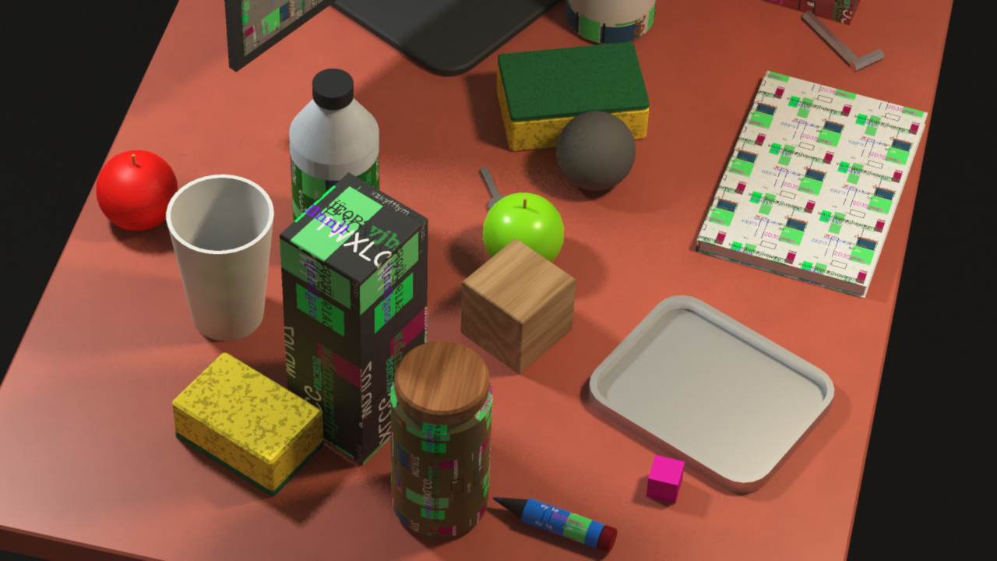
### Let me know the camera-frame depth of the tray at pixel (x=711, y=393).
Close to 201 cm.

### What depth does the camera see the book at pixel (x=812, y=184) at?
The camera is 213 cm from the book at pixel (x=812, y=184).

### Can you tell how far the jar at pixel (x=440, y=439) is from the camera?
Around 183 cm.

